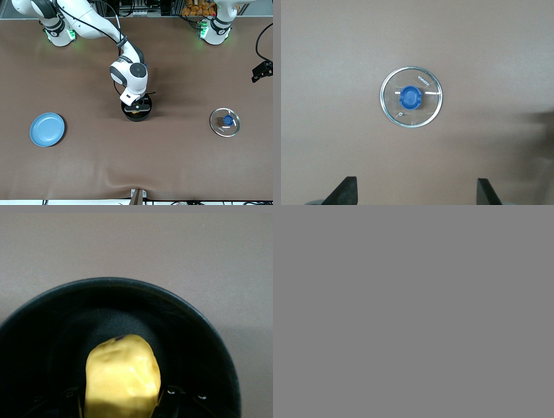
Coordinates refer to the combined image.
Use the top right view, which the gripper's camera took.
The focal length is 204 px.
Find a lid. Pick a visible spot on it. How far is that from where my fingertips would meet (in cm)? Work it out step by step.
Where the fingertips would meet: pixel (417, 190), depth ≈ 16.4 cm
Lid: pixel (411, 97), depth ≈ 51.7 cm
Ahead = object depth − fingertip depth = 51.7 − 16.4 = 35.3 cm
Right of the fingertips ≈ -3.6 cm
Down from the fingertips ≈ -10.2 cm
Total distance = √(ahead² + right² + down²) = √(35.3² + (-3.6)² + (-10.2)²) = 36.9 cm
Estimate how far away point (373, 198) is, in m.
0.606
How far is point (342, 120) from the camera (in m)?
0.577
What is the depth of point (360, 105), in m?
0.573
